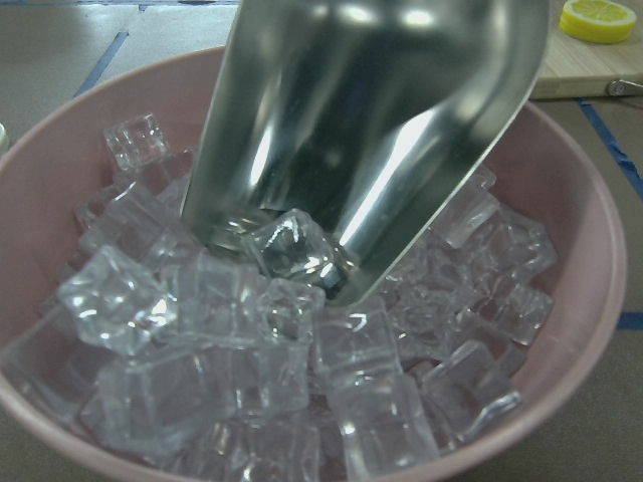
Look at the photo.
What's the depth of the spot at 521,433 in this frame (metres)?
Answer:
0.099 m
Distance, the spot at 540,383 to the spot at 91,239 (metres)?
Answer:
0.155 m
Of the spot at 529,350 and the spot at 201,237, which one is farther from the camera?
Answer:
The spot at 201,237
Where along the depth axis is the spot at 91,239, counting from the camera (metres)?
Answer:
0.173 m
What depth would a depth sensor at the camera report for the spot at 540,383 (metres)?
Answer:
0.119 m
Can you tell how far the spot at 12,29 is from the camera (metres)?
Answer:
0.460 m
